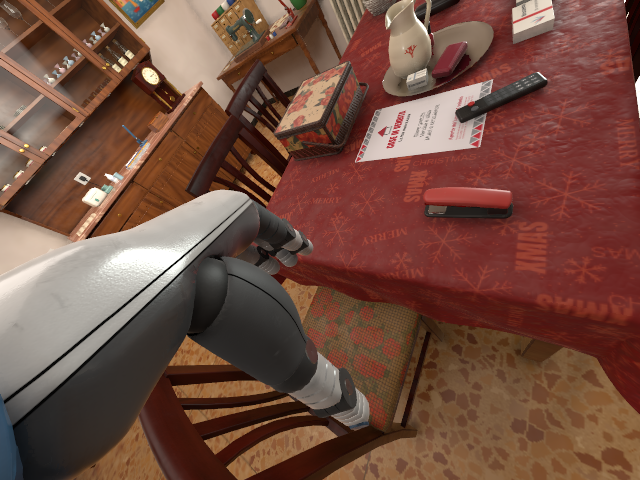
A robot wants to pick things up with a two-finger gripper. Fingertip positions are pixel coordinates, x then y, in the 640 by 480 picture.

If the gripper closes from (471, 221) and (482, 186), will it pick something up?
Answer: Yes

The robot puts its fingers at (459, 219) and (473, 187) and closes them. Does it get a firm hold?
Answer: Yes

